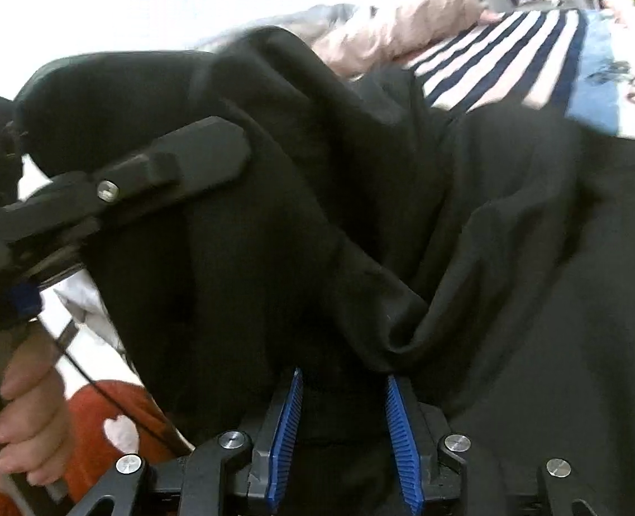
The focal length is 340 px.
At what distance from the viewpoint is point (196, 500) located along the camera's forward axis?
56 mm

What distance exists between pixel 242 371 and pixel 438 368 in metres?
0.083

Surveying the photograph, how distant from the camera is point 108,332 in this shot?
34.6 centimetres

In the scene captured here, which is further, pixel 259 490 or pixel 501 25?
pixel 501 25

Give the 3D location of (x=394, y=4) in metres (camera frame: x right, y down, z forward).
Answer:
(0.200, -0.725, 0.758)

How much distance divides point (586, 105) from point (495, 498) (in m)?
0.426

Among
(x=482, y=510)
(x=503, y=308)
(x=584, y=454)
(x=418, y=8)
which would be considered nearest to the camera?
(x=482, y=510)

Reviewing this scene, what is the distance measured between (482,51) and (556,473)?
2.600 feet

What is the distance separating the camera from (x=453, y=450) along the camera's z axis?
0.070 meters

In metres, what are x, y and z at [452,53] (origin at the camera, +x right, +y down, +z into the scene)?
(0.302, -0.486, 0.653)

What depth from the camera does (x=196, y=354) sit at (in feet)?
0.349

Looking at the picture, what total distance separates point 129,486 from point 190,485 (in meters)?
0.017

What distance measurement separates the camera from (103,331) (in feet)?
1.167

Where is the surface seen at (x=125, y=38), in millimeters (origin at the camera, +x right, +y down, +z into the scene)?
(-1487, -1720, 1931)

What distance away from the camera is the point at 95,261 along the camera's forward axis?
0.084 m

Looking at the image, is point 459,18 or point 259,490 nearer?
point 259,490

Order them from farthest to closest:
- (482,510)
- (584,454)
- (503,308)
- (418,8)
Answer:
(418,8), (503,308), (584,454), (482,510)

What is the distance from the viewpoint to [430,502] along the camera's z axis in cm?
6.0

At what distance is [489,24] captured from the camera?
782 mm

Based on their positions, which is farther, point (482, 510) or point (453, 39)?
point (453, 39)

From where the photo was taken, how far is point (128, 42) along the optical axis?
1.959 m

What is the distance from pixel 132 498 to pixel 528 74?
613 millimetres

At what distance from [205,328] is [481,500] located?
0.304ft
